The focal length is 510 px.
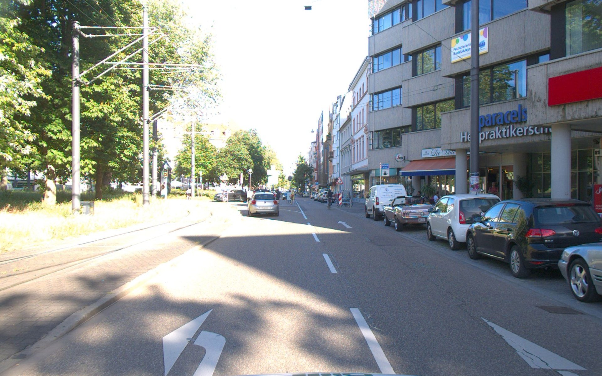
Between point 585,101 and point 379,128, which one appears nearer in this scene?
point 585,101

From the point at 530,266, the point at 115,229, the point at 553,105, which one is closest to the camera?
the point at 530,266

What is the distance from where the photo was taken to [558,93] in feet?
54.4

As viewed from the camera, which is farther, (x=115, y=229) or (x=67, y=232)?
(x=115, y=229)

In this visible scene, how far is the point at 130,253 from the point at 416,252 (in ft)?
23.2

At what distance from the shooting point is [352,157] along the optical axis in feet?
241

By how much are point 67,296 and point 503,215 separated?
847 cm

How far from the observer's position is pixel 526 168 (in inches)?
1181

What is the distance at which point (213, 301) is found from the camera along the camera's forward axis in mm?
6937

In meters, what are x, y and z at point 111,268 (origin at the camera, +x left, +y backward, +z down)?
(3.52, -9.15, 1.45)

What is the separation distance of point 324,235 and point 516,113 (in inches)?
480

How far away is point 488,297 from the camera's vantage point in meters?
7.73

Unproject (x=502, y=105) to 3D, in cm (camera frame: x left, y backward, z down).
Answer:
(-941, -2429, -362)

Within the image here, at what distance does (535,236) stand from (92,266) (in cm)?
827

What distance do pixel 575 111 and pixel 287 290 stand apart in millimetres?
12881

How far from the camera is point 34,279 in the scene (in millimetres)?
8159

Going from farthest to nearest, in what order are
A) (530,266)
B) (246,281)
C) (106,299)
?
(530,266) → (246,281) → (106,299)

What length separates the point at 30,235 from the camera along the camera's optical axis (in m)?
13.6

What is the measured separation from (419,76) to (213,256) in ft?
96.0

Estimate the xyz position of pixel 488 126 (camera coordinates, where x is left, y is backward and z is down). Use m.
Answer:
(-9.22, -25.51, -2.83)

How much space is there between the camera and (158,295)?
7247 mm

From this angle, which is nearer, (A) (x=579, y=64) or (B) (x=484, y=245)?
(B) (x=484, y=245)

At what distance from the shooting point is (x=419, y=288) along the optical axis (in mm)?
8331
